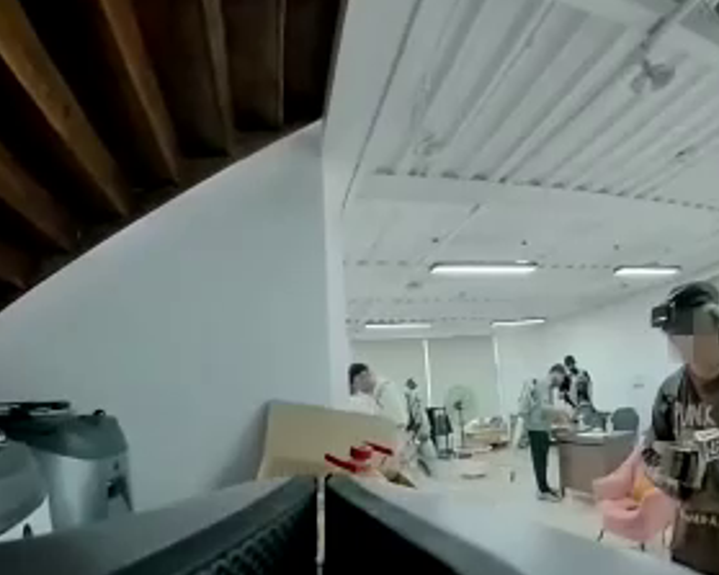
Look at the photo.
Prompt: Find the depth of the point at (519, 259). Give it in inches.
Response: That's 165.6 in.

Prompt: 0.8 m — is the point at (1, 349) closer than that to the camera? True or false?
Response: False

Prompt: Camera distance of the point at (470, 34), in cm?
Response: About 155.3 cm.

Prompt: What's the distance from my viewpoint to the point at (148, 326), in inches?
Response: Maybe 58.6 in.

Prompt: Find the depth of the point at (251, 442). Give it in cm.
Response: It's roughly 150.7 cm from the lens.

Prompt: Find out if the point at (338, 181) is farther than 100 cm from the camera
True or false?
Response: True

